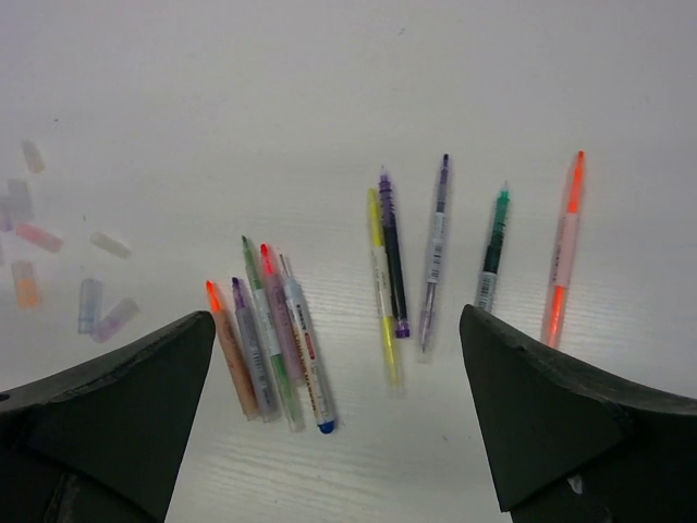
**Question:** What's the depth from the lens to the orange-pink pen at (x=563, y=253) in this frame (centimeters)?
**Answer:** 27.1

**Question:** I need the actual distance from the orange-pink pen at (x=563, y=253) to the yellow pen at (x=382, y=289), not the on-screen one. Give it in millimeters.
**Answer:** 118

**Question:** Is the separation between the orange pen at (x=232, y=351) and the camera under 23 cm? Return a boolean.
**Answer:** false

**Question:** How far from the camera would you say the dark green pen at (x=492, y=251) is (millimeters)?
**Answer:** 279

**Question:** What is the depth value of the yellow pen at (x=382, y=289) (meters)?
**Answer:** 0.293

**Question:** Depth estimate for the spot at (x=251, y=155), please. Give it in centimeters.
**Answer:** 33.8

